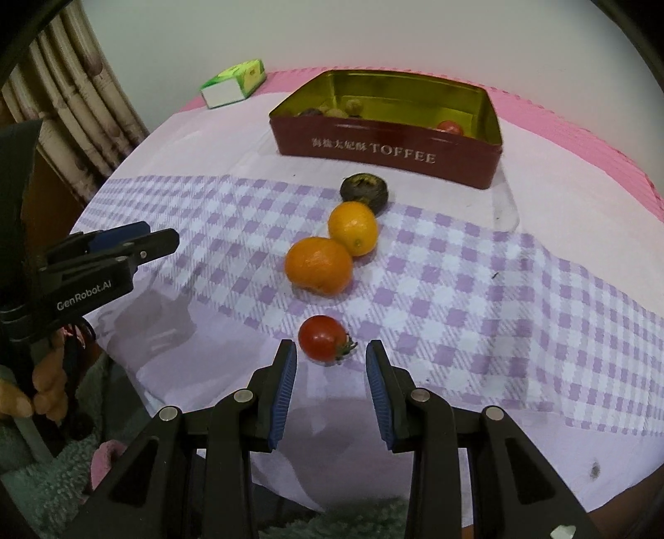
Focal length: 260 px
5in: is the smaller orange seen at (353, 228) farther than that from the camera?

yes

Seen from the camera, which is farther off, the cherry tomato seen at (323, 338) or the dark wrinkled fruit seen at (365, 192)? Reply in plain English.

The dark wrinkled fruit is the farther one.

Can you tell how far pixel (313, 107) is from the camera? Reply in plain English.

It's 11.8in away.

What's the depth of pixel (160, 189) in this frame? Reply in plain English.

Depth: 11.4in.

